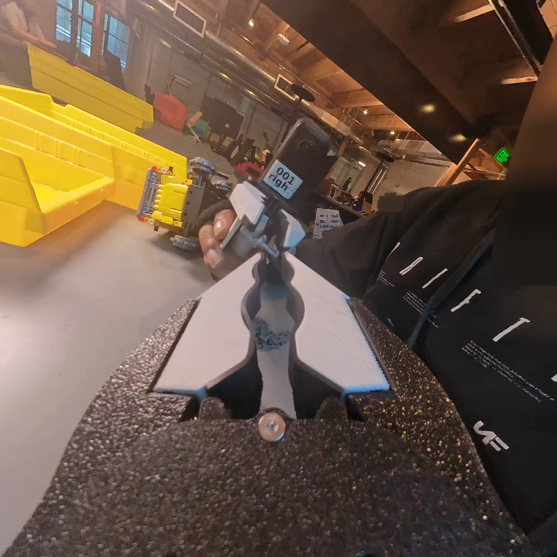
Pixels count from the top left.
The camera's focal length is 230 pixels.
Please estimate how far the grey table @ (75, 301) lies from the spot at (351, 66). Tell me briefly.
approx 4574 mm
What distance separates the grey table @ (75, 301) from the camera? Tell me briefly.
I'd say 228 mm.
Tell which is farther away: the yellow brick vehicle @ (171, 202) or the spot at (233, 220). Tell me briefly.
Looks like the yellow brick vehicle @ (171, 202).
